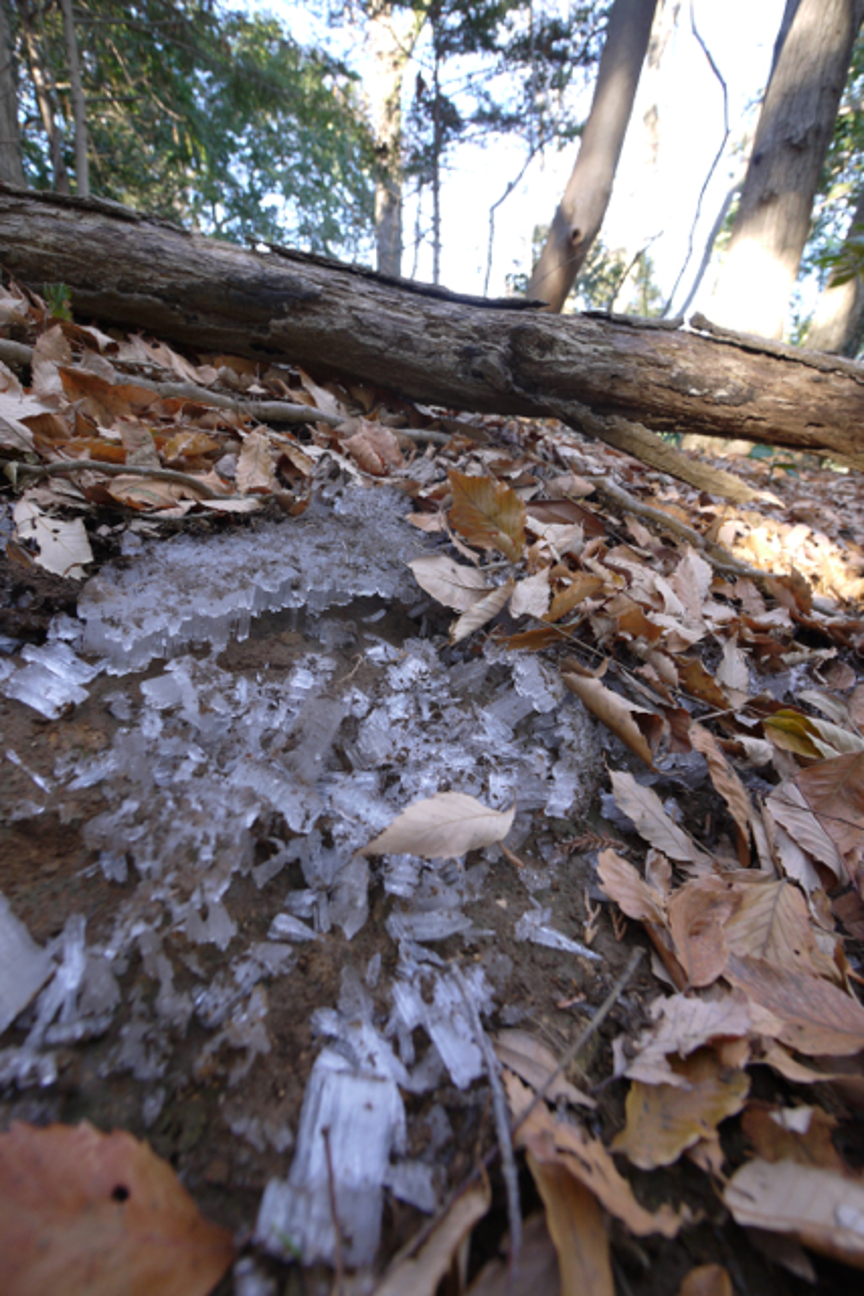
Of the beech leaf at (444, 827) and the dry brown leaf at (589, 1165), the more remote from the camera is the beech leaf.
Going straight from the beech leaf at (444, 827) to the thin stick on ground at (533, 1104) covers 0.12 m.
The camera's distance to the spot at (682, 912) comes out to 0.33 m.
